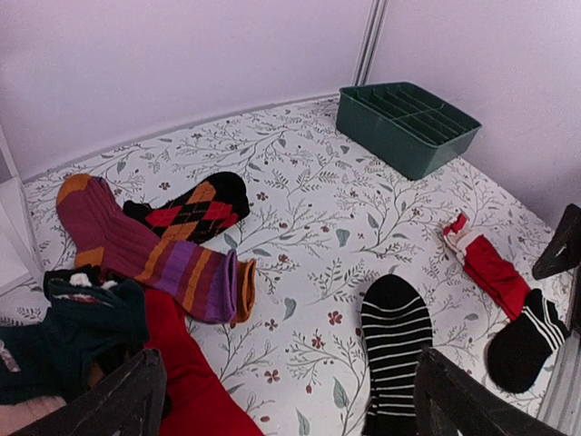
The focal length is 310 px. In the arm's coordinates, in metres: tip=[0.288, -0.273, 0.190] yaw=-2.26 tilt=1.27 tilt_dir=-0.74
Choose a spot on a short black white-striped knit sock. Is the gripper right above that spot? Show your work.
Short black white-striped knit sock: at (396, 322)
Spot straight below the gripper: (254, 430)
Offset right in the image ≈ 0.144 m
Offset up in the image ≈ 0.110 m
Image right, in the arm's axes = (cos(yaw), sin(yaw)) = (cos(-2.26), sin(-2.26)) = (-0.636, -0.772)
Image up, in the arm's axes = (-sin(yaw), cos(yaw)) = (0.772, -0.636)
Move = offset right × image right + offset up × image up = 0.144 × (-0.636, -0.772) + 0.110 × (0.772, -0.636) = (-0.007, -0.181) m
New position = tip + move = (0.288, -0.273) + (-0.007, -0.181) = (0.281, -0.454) m
Distance to move = √((-0.007)² + (-0.181)²) = 0.181 m
Lined up (within 0.02 m)? 0.181 ≥ 0.02, so no
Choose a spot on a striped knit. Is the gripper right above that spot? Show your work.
Striped knit: at (212, 286)
Spot straight below the gripper: (254, 430)
Offset right in the image ≈ -0.050 m
Offset up in the image ≈ 0.140 m
Image right, in the arm's axes = (cos(yaw), sin(yaw)) = (cos(-2.26), sin(-2.26)) = (-0.636, -0.772)
Image up, in the arm's axes = (-sin(yaw), cos(yaw)) = (0.772, -0.636)
Move = offset right × image right + offset up × image up = -0.050 × (-0.636, -0.772) + 0.140 × (0.772, -0.636) = (0.140, -0.050) m
New position = tip + move = (0.288, -0.273) + (0.140, -0.050) = (0.428, -0.323) m
Distance to move = √(0.140² + (-0.050)²) = 0.149 m
Lined up (within 0.02 m)? 0.149 ≥ 0.02, so no
